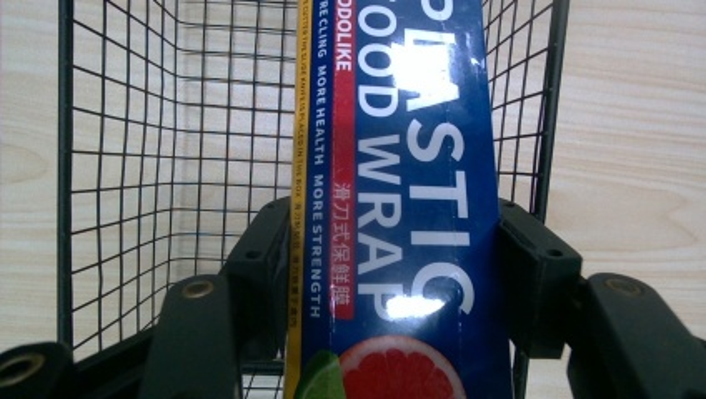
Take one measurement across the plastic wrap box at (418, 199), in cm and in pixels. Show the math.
True size ≈ 4.3 cm
Edge pixels: (305, 199), (497, 199)
Apparent size = 497 − 305 = 192 px
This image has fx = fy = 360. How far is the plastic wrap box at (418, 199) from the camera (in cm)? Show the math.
Distance = focal length × true size ÷ apparent size = 360 × 4.3 ÷ 192 = 8.1 cm
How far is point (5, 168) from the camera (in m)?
0.179
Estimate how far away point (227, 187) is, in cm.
18.5
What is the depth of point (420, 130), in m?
0.083
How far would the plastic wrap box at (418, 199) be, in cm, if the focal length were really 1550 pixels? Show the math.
Distance = focal length × true size ÷ apparent size = 1550 × 4.3 ÷ 192 = 34.7 cm
